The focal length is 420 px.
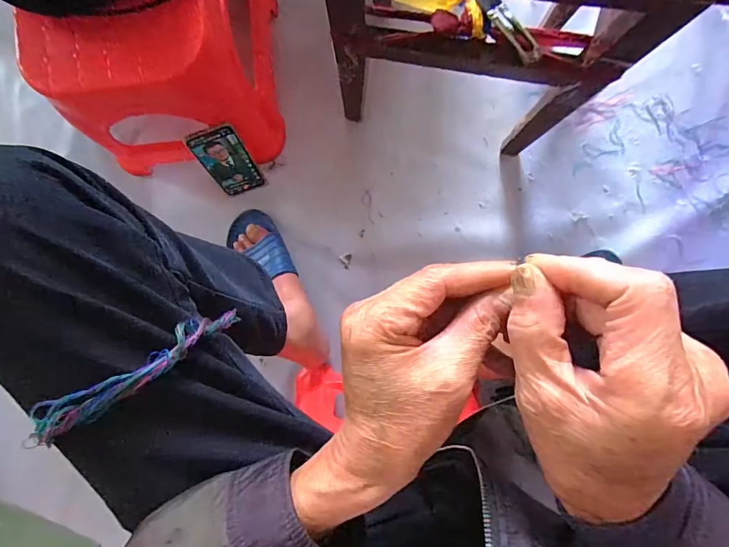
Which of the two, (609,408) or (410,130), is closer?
(609,408)

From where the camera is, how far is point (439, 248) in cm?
72.8

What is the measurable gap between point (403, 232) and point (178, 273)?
0.46 meters

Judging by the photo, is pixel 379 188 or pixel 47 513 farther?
pixel 47 513

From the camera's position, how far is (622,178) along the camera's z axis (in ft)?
2.39

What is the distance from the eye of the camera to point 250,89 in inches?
24.17

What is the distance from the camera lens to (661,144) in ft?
2.39

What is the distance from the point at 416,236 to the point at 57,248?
572 millimetres

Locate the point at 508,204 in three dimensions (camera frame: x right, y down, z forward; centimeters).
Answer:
(23.5, -11.5, 73.0)

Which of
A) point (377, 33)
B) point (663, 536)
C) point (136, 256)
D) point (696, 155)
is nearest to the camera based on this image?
point (663, 536)

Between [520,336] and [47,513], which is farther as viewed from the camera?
[47,513]

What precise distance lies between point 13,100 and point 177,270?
0.72 m

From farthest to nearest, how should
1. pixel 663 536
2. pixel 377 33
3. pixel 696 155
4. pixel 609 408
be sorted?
pixel 696 155
pixel 377 33
pixel 663 536
pixel 609 408

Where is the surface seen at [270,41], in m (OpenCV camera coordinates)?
(-0.157, -0.382, 0.673)

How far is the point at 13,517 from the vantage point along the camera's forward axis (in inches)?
32.65

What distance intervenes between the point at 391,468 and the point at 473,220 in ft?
1.86

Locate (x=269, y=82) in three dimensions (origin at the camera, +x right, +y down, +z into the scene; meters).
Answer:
(-0.159, -0.314, 0.669)

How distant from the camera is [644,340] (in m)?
0.18

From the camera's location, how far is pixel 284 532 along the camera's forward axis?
0.758 feet

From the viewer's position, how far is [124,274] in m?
0.26

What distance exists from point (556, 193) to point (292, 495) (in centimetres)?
65.8

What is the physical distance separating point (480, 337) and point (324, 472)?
120mm

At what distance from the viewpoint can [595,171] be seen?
2.403ft
